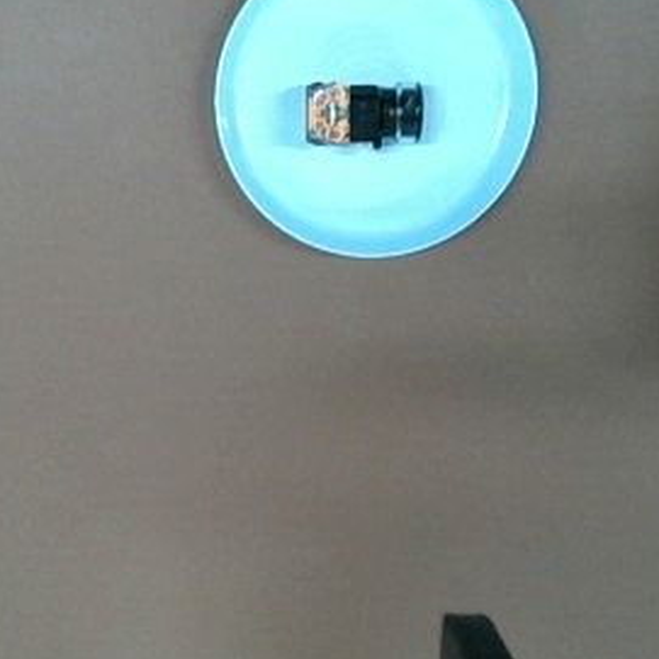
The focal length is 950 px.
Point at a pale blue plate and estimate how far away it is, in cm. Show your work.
Position in the image: (378, 6)
Edges: (215, 94), (536, 94)
Size in the image = 536 - 215 = 321 px
Actual size: about 18.5 cm
Depth = focal length * actual size / size in the image = 950 * 18.5 / 321 = 54.8 cm
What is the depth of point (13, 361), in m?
0.61
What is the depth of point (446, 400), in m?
0.60
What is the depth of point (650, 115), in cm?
55.6
